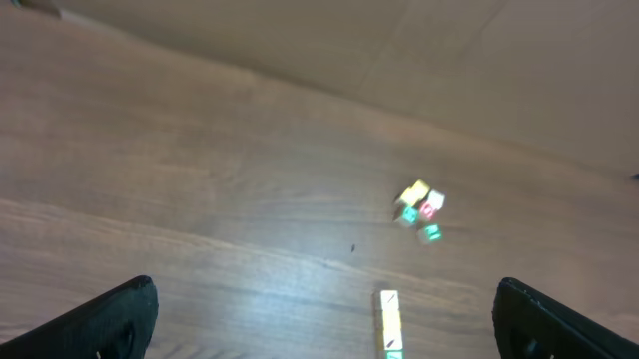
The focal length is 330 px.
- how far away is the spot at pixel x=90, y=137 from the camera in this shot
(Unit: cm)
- 55.2 centimetres
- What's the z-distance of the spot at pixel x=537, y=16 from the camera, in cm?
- 52.1 centimetres
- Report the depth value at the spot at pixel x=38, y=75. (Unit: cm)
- 57.2 centimetres
